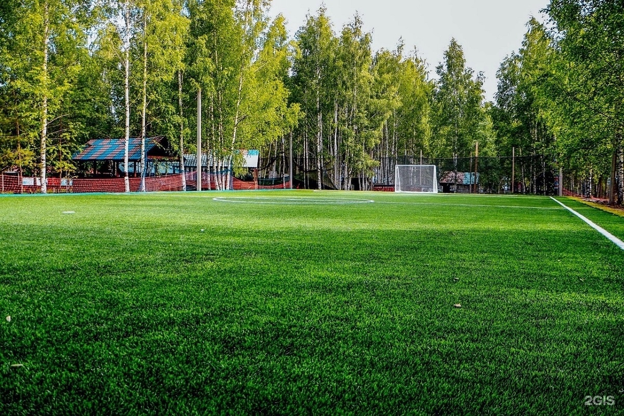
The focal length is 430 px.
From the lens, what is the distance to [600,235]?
15.5 feet

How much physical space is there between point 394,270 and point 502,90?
32565 millimetres

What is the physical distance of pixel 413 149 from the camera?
41.4 meters

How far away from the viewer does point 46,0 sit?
57.0 feet

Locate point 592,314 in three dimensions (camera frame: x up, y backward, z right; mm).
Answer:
(-453, -1811, 1186)

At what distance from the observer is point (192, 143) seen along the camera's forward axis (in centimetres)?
2495

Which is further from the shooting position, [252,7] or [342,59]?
[342,59]

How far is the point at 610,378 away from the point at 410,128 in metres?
39.3

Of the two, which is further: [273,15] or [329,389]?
[273,15]

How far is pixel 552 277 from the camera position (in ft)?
8.33

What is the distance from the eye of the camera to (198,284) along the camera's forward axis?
2.26 meters

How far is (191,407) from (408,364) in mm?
637

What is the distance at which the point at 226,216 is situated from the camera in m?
6.46

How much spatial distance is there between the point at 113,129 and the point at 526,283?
27625 mm

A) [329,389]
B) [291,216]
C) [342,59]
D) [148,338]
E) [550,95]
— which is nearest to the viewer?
[329,389]

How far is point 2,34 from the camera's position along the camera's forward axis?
17.8m

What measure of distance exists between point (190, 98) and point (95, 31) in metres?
5.77

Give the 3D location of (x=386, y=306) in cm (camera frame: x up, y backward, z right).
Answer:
(-43, -189, 33)

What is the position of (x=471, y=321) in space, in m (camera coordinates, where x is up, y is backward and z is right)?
(-0.45, -1.69, 0.63)

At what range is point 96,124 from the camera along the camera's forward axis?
2917cm

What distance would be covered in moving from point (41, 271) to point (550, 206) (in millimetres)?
11982

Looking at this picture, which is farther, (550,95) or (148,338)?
(550,95)

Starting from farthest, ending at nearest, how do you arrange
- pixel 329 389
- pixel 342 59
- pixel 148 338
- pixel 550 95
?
pixel 342 59
pixel 550 95
pixel 148 338
pixel 329 389
